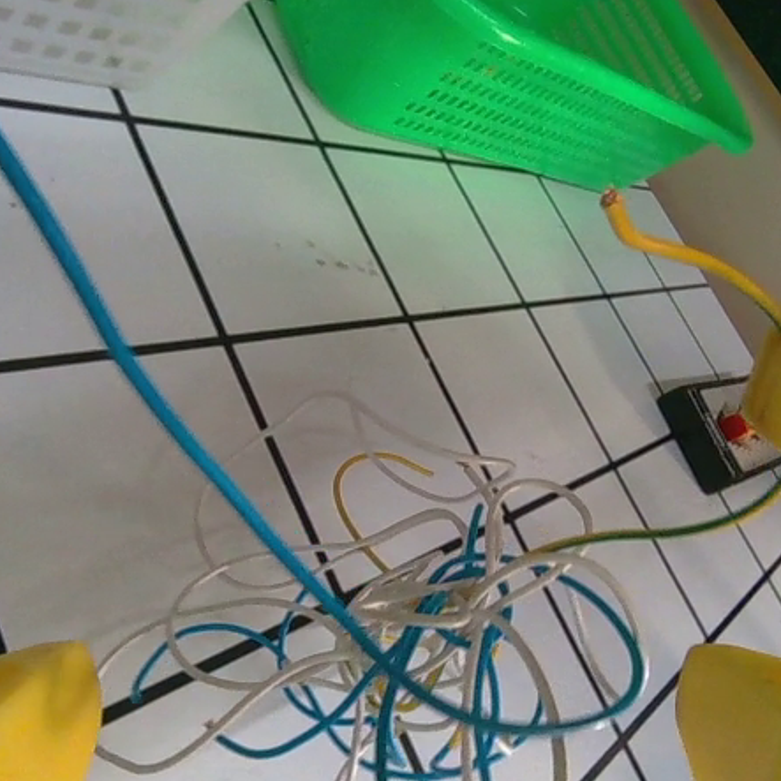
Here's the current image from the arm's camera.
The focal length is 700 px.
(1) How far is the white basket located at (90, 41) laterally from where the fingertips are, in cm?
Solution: Looks like 9.9 cm left.
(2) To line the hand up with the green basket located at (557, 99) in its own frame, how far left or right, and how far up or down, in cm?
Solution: Move 9.3 cm right and 6.4 cm up.
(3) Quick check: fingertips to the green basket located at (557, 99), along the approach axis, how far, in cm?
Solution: Looks like 33.7 cm.
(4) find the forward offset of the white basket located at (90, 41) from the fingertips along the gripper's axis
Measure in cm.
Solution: Around 19.7 cm to go.
